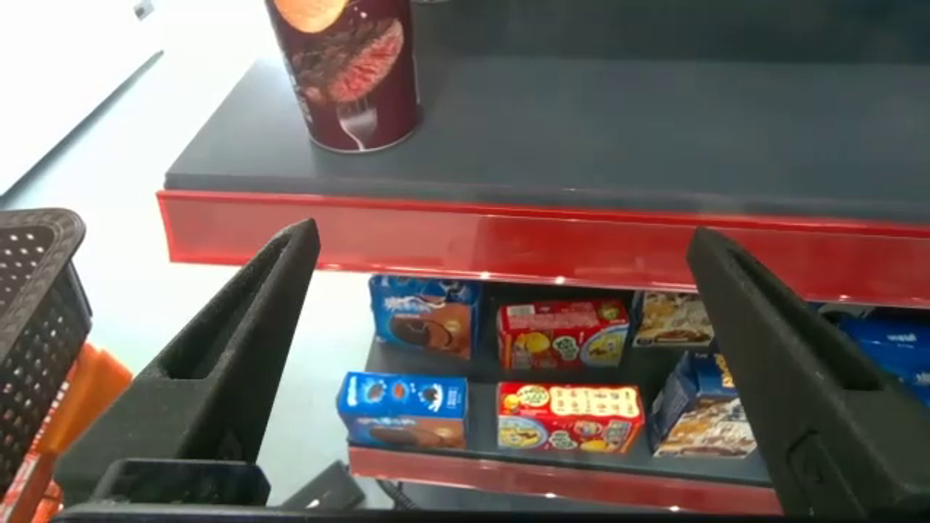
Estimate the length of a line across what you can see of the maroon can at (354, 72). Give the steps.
Actual size ≈ 5.8 cm
Edges: (293, 77), (414, 68)
Apparent size = sqrt((414 - 293)^2 + (77 - 68)^2) = 121 px
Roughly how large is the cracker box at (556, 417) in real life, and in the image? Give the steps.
Actual size ≈ 14.7 cm
Edges: (499, 415), (643, 420)
Apparent size = sqrt((643 - 499)^2 + (420 - 415)^2) = 144 px
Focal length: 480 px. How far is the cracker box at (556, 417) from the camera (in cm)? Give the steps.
Depth = focal length * actual size / apparent size = 480 * 14.7 / 144 = 49.0 cm
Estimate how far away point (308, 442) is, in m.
1.08
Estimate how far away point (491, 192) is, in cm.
22.7
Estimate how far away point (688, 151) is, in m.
0.24
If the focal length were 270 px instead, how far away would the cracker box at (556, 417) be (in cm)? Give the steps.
Depth = focal length * actual size / apparent size = 270 * 14.7 / 144 = 27.6 cm
